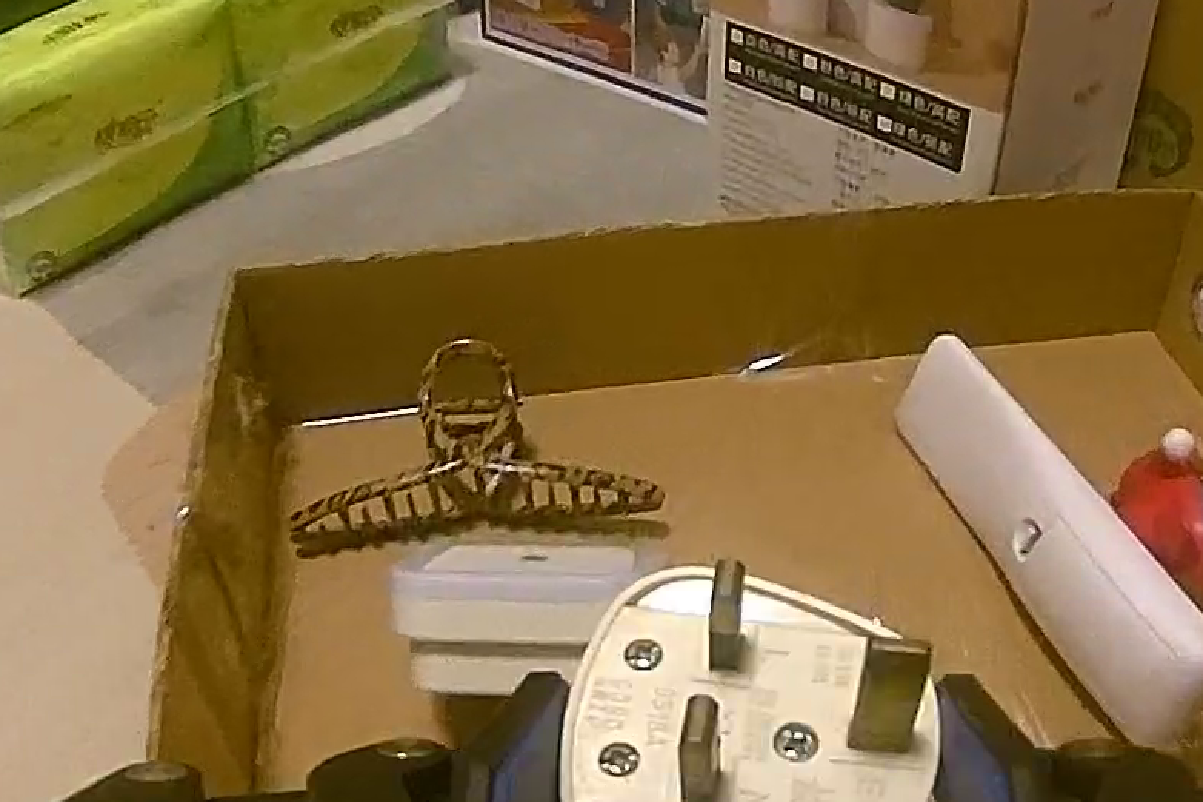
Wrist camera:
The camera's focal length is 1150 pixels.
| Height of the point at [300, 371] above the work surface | 2.6 cm |
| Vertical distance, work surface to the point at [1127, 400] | 0.0 cm |
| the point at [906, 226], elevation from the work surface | 5.6 cm |
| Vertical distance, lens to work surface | 24.7 cm |
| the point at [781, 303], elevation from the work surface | 3.0 cm |
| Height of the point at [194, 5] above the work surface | 9.0 cm |
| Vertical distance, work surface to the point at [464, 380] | 3.0 cm |
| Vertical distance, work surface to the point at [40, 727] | 0.0 cm |
